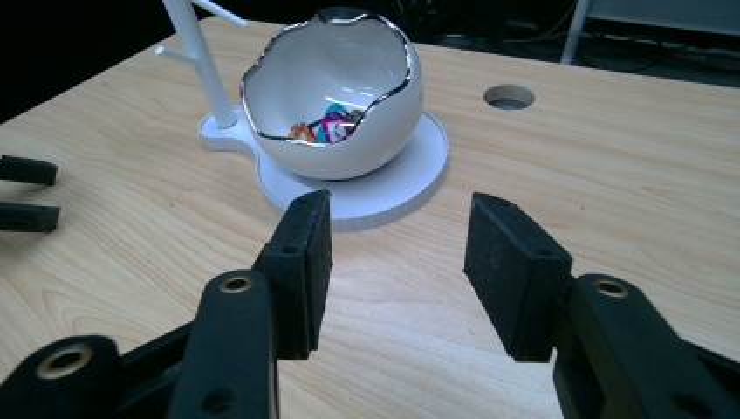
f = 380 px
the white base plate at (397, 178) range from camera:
11.8 inches
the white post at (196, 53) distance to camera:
12.9 inches
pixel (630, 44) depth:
68.0 inches
